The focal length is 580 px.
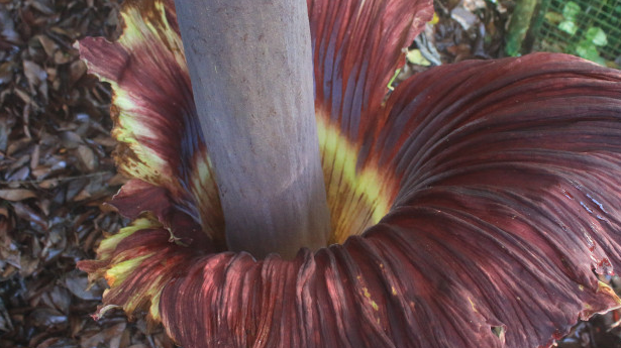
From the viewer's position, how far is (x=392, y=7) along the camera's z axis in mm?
1193

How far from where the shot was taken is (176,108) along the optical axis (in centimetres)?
119

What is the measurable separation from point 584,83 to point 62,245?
1575 mm

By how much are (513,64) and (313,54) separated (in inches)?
16.5

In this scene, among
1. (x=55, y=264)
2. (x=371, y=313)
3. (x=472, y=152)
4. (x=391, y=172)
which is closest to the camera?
(x=371, y=313)

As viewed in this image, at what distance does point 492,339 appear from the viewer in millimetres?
753

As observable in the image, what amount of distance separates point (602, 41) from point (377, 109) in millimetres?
1757

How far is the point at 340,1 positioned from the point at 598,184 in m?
0.64

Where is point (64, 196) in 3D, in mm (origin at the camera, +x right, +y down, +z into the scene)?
(-817, 73, 1926)

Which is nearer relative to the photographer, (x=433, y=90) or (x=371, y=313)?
(x=371, y=313)

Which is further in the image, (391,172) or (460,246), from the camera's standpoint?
(391,172)

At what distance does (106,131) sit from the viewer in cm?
205

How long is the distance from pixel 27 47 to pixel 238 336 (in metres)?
1.68

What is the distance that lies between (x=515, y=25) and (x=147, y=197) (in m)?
2.04

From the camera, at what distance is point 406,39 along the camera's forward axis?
1.18 m

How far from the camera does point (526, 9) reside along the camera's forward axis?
98.0 inches

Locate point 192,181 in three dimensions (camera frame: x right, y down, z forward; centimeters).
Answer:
(-25, 1, 125)

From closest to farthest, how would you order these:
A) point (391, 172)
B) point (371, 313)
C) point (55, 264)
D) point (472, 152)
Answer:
point (371, 313), point (472, 152), point (391, 172), point (55, 264)

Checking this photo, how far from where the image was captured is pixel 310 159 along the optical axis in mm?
1022

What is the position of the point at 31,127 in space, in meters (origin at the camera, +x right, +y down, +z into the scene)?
(-0.95, -0.16, 1.98)

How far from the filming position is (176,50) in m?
1.18

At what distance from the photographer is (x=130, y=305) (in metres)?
0.92
